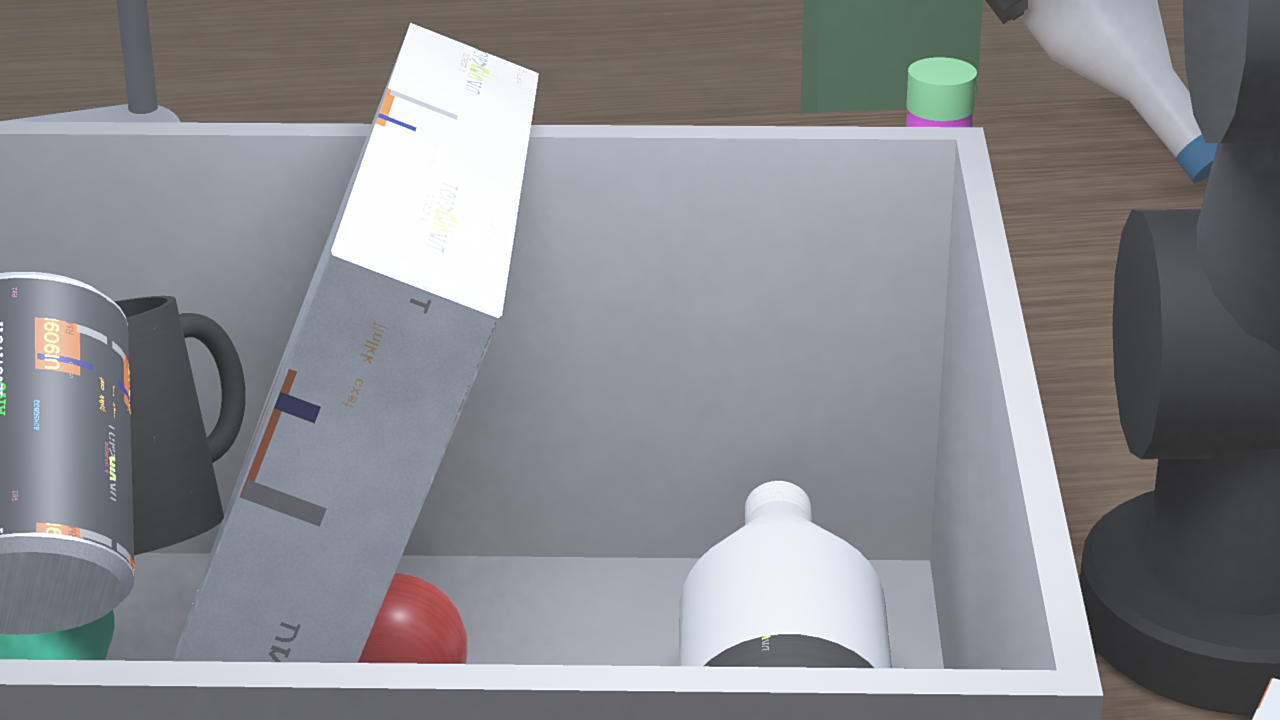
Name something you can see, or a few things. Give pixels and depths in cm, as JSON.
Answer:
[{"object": "box", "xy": [373, 366], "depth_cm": 85.9}]

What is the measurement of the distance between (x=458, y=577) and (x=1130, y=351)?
12.84 inches

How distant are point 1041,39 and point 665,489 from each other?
512 millimetres

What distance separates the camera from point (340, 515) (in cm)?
87.9

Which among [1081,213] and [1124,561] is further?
[1081,213]

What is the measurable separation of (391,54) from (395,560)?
9.695 feet

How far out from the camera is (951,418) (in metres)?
1.140

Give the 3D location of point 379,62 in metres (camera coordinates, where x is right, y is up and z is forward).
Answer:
(-0.370, 0.423, 3.760)

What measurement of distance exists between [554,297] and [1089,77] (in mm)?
545

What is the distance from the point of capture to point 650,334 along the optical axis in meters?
1.180

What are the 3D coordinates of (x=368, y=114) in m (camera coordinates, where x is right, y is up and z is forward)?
(-0.370, 0.335, 3.608)

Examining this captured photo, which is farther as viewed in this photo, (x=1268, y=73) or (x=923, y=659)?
(x=923, y=659)

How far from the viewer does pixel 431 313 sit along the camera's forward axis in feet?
2.797

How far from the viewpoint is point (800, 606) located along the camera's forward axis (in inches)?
41.55

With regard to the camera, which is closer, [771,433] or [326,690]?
[326,690]

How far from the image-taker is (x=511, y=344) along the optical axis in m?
1.184

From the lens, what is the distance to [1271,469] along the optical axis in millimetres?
1107

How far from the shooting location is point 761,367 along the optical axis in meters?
1.187
